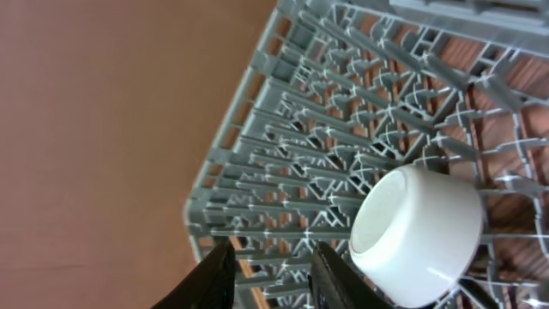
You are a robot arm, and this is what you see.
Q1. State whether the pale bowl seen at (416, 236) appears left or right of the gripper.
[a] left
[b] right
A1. b

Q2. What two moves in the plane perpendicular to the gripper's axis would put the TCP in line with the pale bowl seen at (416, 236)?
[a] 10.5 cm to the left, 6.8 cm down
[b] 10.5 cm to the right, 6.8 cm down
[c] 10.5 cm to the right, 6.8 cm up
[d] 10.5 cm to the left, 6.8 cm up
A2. b

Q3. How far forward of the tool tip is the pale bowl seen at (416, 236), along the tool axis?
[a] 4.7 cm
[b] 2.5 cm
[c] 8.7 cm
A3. c

